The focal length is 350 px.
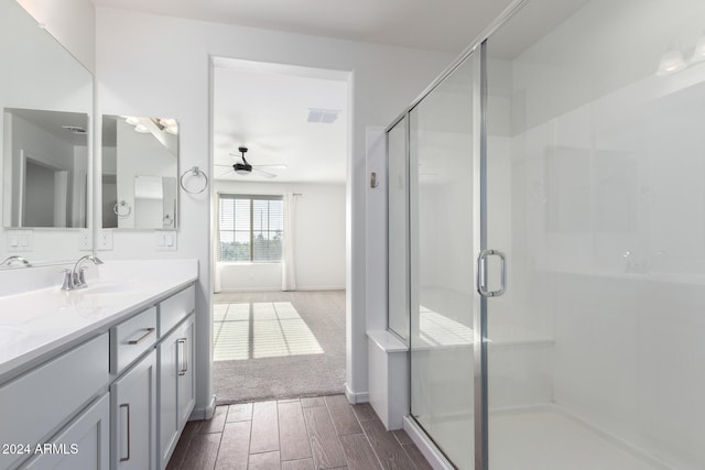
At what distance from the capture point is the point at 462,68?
1614mm

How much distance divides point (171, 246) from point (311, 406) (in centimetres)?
140

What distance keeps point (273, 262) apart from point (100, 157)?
6142 millimetres

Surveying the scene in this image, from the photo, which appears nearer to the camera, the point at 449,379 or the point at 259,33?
the point at 449,379

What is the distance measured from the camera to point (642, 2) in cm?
104

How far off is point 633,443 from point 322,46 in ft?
8.48

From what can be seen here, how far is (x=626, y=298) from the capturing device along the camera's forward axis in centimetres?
103

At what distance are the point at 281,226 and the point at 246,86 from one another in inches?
209

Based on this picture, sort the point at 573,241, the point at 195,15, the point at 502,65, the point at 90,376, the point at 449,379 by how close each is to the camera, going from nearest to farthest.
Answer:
the point at 90,376
the point at 573,241
the point at 502,65
the point at 449,379
the point at 195,15

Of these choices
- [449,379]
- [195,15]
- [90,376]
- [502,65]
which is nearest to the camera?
[90,376]

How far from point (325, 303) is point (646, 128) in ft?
19.1

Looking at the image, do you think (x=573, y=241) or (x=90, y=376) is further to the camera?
(x=573, y=241)

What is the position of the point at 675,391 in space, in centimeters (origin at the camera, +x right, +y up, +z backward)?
(85, -41, -93)

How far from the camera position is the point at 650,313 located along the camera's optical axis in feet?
3.21

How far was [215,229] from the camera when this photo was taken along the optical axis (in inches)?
305

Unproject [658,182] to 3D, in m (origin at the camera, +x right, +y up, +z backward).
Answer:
(0.81, 0.14, -0.94)

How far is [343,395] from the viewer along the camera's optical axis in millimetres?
2568

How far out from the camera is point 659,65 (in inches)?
38.0

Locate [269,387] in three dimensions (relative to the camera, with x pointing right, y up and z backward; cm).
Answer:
(-63, -116, -268)

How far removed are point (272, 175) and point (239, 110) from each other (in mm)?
2695

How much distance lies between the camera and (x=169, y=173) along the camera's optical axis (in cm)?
223

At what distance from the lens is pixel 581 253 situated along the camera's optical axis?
1.12m

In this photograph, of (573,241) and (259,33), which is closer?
(573,241)
